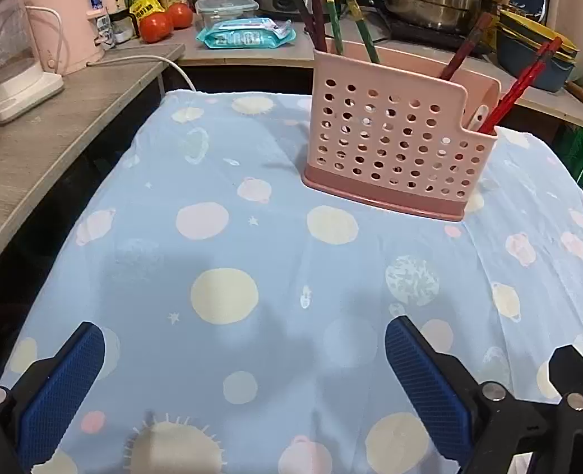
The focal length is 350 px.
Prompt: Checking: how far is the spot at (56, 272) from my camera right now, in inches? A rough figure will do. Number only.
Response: 11

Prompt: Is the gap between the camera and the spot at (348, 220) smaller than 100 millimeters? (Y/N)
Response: N

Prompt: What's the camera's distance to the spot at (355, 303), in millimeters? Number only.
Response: 271

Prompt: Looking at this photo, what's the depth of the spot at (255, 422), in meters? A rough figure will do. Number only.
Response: 0.20

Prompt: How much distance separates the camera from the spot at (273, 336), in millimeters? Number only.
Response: 249

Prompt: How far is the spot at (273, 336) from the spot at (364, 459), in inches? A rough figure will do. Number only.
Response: 4

